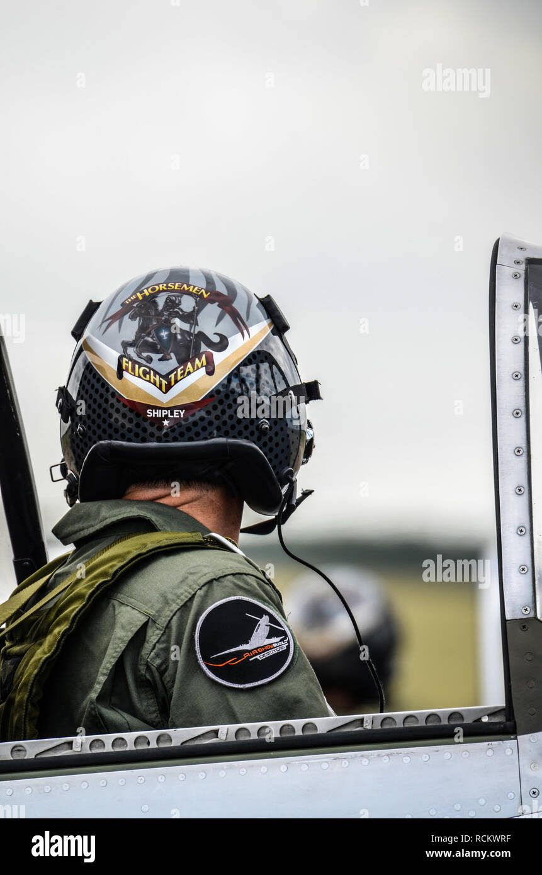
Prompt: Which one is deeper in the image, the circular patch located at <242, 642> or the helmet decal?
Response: helmet decal

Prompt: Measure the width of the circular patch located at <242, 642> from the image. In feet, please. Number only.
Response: 0.3

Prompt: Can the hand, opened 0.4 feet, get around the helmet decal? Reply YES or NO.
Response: NO

